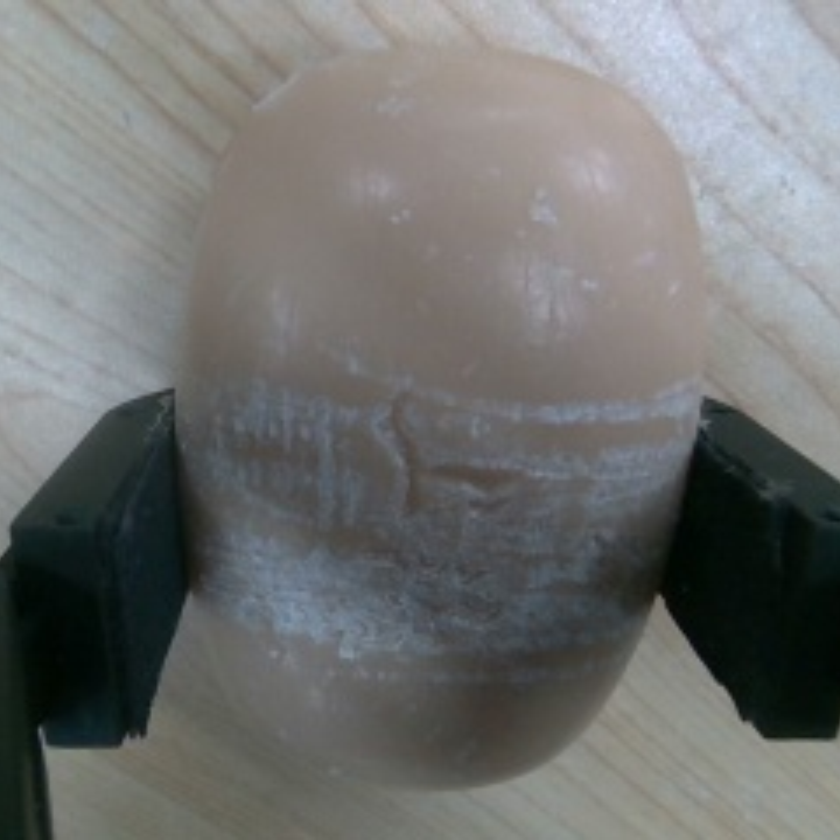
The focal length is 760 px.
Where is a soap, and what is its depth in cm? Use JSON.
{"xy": [442, 355], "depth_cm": 6.6}
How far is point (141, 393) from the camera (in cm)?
10.3
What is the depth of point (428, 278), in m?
0.07
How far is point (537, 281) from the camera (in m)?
0.07
